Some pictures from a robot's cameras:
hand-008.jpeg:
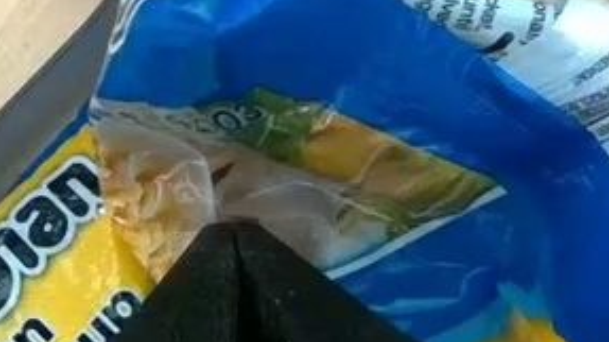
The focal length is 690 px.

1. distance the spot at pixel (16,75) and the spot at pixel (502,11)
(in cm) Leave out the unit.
13
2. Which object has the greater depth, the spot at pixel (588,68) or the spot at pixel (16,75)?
spot at pixel (16,75)
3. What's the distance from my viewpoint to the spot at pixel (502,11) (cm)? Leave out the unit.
10
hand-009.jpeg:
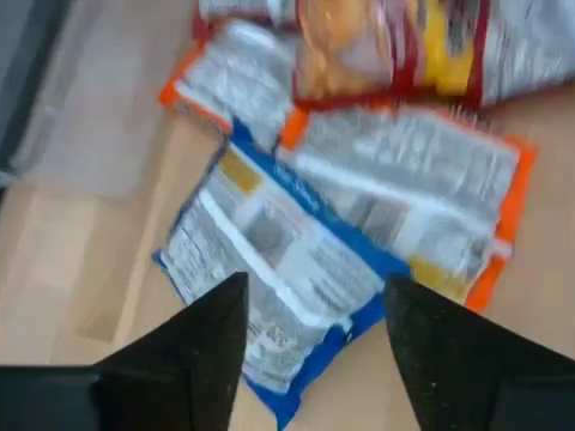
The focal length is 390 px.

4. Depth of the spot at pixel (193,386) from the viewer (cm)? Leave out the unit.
6
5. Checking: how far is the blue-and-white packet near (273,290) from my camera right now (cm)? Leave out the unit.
21
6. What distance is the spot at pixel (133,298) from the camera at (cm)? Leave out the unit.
28
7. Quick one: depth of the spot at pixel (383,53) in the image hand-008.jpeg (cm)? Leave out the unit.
10
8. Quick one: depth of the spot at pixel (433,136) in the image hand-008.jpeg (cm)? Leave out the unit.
11
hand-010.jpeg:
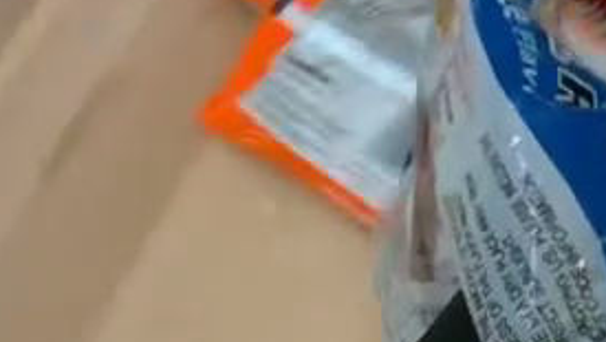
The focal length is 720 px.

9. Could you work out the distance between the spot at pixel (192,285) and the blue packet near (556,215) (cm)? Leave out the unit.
22
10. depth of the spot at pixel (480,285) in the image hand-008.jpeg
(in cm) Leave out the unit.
12
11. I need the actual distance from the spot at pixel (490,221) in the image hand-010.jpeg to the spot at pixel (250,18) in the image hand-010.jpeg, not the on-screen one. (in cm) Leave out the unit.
23
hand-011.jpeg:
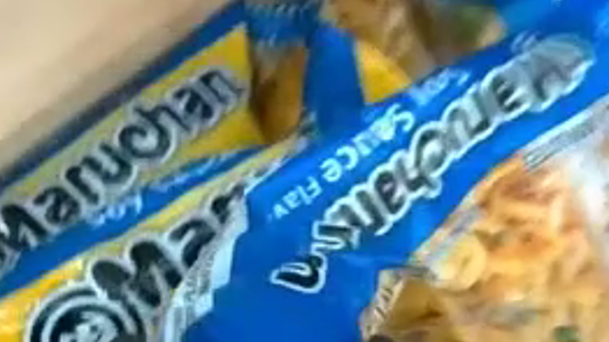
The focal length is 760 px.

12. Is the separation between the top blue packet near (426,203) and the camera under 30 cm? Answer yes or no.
yes
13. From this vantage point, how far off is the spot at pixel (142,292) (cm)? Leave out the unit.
15
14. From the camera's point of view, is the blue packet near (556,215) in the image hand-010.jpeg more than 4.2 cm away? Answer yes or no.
yes
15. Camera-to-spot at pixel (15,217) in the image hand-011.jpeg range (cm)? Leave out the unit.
16
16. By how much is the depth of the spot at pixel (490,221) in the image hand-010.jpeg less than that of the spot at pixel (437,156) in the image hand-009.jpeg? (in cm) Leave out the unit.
14
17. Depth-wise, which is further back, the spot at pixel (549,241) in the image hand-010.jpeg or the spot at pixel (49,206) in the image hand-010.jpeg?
spot at pixel (49,206) in the image hand-010.jpeg
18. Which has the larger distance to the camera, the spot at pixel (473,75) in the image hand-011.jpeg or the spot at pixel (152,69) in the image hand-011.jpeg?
spot at pixel (152,69) in the image hand-011.jpeg
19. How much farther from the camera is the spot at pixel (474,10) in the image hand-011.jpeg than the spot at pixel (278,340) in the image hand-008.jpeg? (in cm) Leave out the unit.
10
